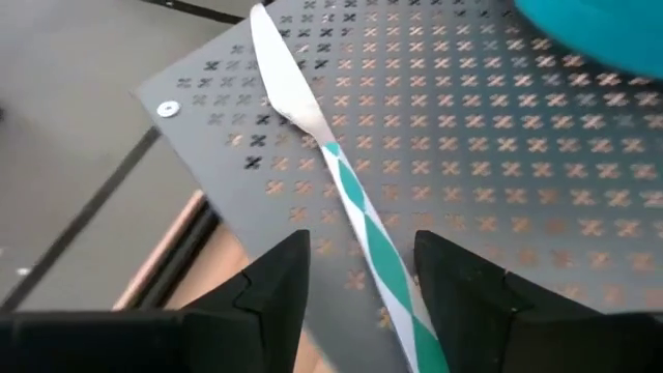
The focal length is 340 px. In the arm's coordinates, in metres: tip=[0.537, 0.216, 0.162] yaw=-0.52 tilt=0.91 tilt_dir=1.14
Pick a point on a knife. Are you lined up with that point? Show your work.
Knife: pixel (291, 96)
Going straight down, the gripper lands at: (365, 252)
Error right in the picture ≈ -0.028 m
Error up in the picture ≈ 0.071 m
Picture right, in the arm's axes = (cos(yaw), sin(yaw)) = (cos(-0.52), sin(-0.52)) = (0.868, -0.497)
Picture up, in the arm's axes = (-sin(yaw), cos(yaw)) = (0.497, 0.868)
Move = error right × picture right + error up × picture up = -0.028 × (0.868, -0.497) + 0.071 × (0.497, 0.868) = (0.011, 0.076) m
Target = tip + move = (0.537, 0.216) + (0.011, 0.076) = (0.548, 0.292) m
Length of the move = √(0.011² + 0.076²) = 0.077 m
Lined up (within 0.02 m)? 0.077 ≥ 0.02, so no
